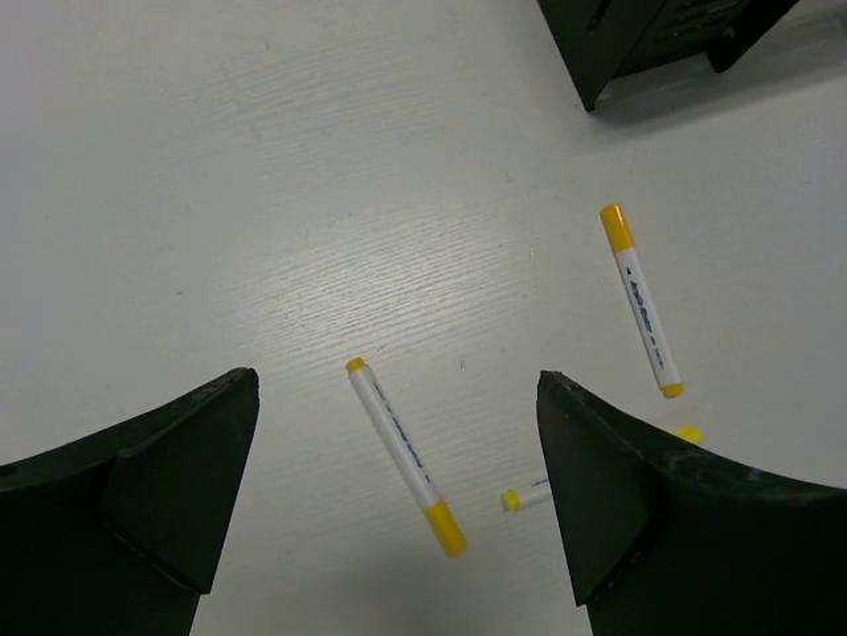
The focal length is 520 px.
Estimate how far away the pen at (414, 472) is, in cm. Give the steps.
Actual size: about 12.4 cm
Opposite edges: (352, 360), (460, 553)
Size in the image = sqrt((460 - 352)^2 + (553 - 360)^2) = 221 px
Depth = focal length * actual size / size in the image = 520 * 12.4 / 221 = 29.2 cm
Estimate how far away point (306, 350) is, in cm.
30.4
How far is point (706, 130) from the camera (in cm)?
34.6
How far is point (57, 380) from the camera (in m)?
0.293
